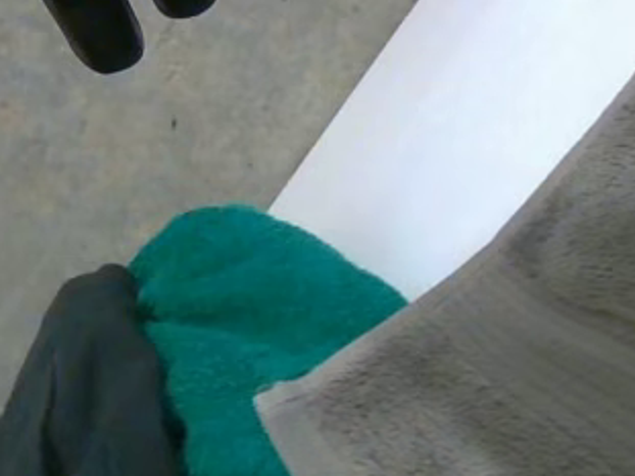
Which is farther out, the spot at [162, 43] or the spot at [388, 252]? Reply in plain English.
That would be the spot at [162, 43].

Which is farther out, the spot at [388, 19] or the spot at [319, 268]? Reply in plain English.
That would be the spot at [388, 19].

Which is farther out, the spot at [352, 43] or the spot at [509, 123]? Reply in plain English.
That would be the spot at [352, 43].

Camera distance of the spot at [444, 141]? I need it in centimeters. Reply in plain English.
42.5 cm.

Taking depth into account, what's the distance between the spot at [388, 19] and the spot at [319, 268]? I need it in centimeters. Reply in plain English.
Somewhere around 38.4 cm.

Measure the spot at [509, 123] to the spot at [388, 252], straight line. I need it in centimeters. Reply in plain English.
~8.7 cm

